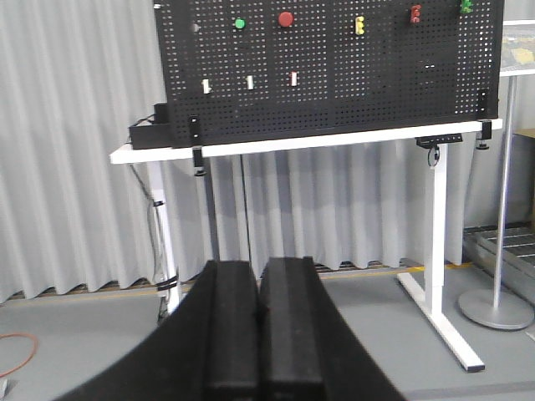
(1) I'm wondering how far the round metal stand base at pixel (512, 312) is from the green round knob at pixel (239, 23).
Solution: Roughly 1.519 m
